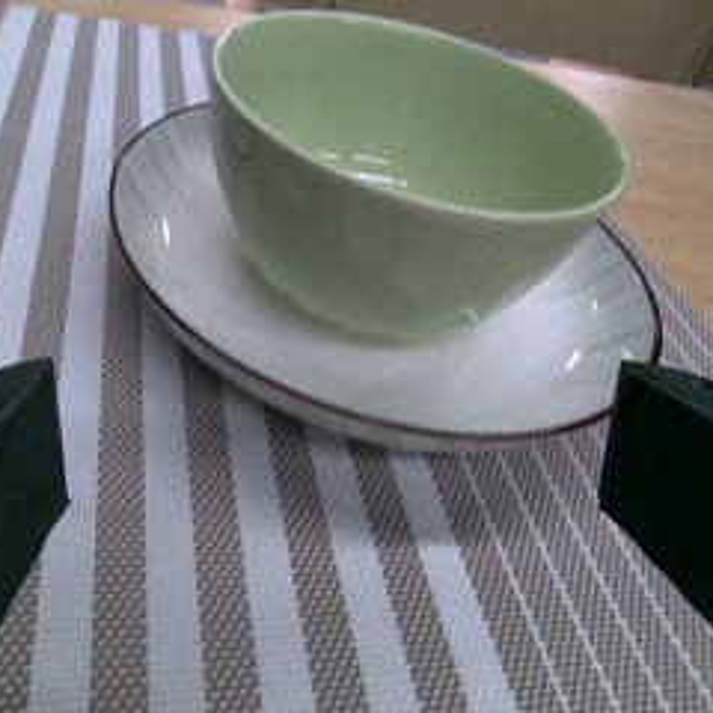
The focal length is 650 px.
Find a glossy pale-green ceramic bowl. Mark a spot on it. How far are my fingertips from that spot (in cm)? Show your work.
Where the fingertips would meet: pixel (330, 399), depth: about 11.4 cm
Glossy pale-green ceramic bowl: pixel (423, 173), depth: about 24.2 cm
Forward = object depth - fingertip depth = 24.2 - 11.4 = 12.8 cm
Right of the fingertips: about 4.6 cm
Down from the fingertips: about -7.6 cm
Total distance = sqrt(forward^2 + right^2 + down^2) = sqrt(12.8^2 + 4.6^2 + (-7.6)^2) = 15.6 cm
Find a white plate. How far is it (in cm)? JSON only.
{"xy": [506, 381], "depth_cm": 20.6}
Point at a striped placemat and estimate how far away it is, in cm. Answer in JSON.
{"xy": [286, 568], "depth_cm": 15.3}
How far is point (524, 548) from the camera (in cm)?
17.1
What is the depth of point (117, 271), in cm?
21.5
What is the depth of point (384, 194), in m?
0.142
